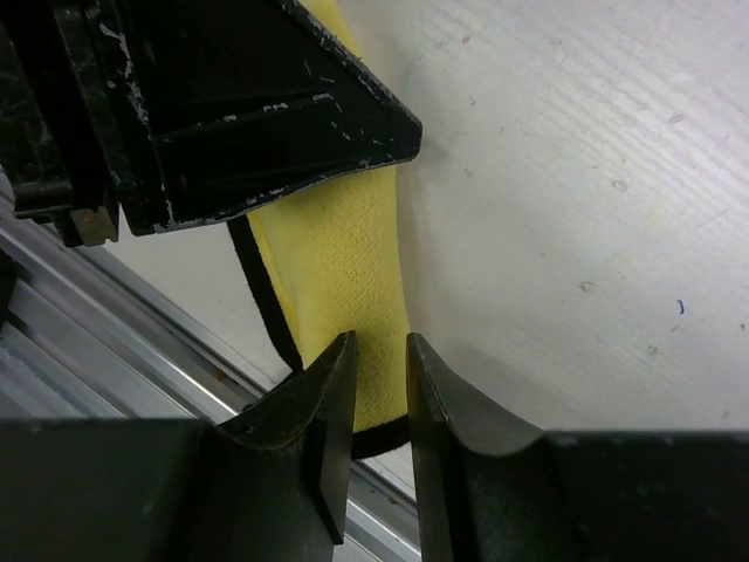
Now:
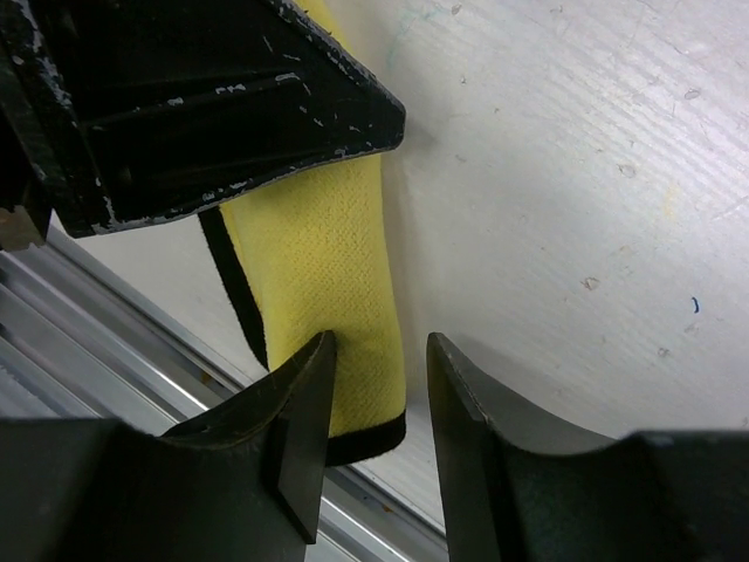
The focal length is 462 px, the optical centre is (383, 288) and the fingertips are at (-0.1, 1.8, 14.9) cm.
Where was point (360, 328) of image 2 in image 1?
[377, 327]
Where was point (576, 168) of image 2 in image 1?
[573, 182]
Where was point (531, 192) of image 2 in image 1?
[533, 203]
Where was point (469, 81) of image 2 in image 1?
[478, 102]
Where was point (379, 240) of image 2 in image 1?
[396, 244]
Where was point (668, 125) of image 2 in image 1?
[656, 146]
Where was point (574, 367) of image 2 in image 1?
[571, 364]
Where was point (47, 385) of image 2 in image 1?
[68, 382]
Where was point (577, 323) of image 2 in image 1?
[574, 324]
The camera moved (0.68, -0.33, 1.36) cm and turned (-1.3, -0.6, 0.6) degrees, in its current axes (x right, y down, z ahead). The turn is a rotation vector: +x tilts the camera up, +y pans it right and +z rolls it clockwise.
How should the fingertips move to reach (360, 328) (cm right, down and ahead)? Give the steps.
In image 1: (377, 327)
Lens distortion: small
Without the rotation = (377, 327) rotated by (1.3, 0.6, -0.6) degrees = (382, 316)
Parallax in x = 382 - 360 = 22 px
Pixels from centre = 382 - 383 = -1 px
Depth = (focal length * move right - pixels from centre * move ahead) / parallax = (462 * 0.68 - (-1) * 1.36) / 22 = (314.16 - (-1.36)) / 22 = 315.52 / 22 = 14.3 cm
Right of the camera = (x - centre x) * depth / focal length = (360 - 383) * 14.3 / 462 = -0.7 cm
Down from the camera = (y - centre y) * depth / focal length = (328 - 288) * 14.3 / 462 = 1.2 cm
From the fingertips = (right, down, depth) - fingertips = (-0.7, 1.2, 14.3) - (-0.1, 1.8, 14.9) = (-0.6, -0.6, -0.6) cm
Is that point where the fingertips would close? yes
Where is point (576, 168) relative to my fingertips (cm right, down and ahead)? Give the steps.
In image 1: (573, 182)
Lens distortion: small
Without the rotation = (573, 182) rotated by (1.3, 0.6, -0.6) degrees = (579, 168)
Parallax in x = 579 - 576 = 3 px, too small to triangulate
Estimated depth: about 14.0 cm
Right of the camera = (x - centre x) * depth / focal length = (576 - 383) * 14.0 / 462 = 5.8 cm
Down from the camera = (y - centre y) * depth / focal length = (168 - 288) * 14.0 / 462 = -3.6 cm
From the fingertips = (right, down, depth) - fingertips = (5.8, -3.6, 14.0) - (-0.1, 1.8, 14.9) = (5.9, -5.4, -0.9) cm
Is that point where the fingertips would close? no
